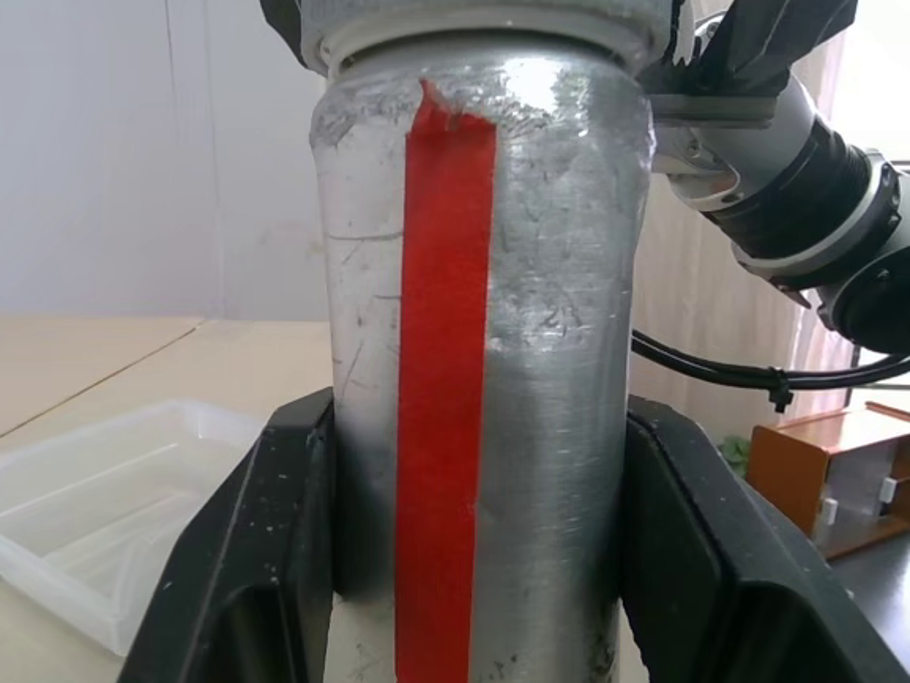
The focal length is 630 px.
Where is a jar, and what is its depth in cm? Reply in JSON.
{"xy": [475, 387], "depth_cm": 6.9}
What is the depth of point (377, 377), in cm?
7.4
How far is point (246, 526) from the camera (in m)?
0.066
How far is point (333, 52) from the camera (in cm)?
7.5
